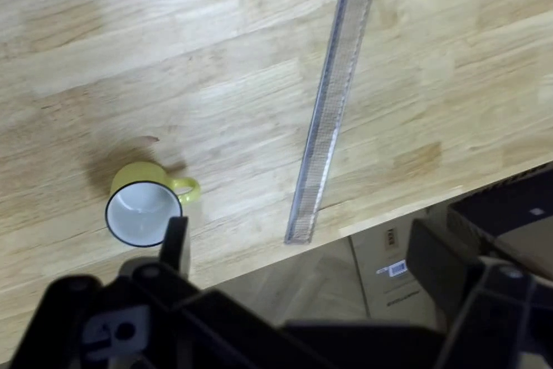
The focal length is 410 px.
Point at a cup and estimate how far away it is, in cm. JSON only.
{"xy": [144, 204], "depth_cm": 59.2}
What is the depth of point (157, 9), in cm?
50.3
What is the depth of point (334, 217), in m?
0.693
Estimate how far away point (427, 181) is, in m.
0.704
